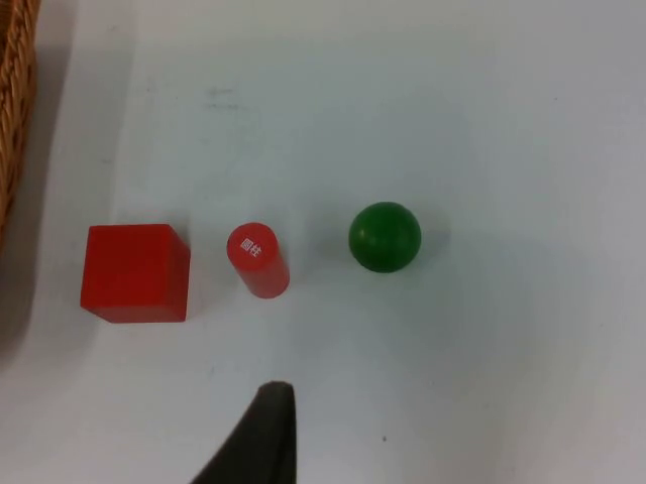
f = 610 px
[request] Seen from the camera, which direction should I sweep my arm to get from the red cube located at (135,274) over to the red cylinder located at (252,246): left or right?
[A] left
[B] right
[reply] B
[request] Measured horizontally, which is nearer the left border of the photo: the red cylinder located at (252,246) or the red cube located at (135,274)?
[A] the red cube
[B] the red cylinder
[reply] A
